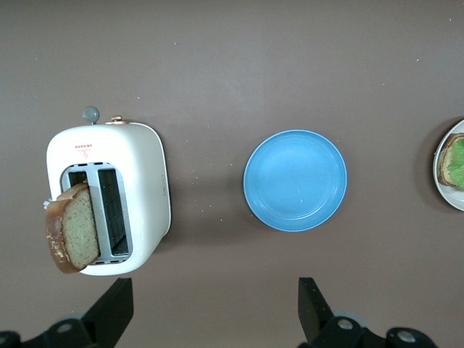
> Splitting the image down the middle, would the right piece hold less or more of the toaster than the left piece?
less
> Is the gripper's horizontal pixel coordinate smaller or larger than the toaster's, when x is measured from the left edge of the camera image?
larger
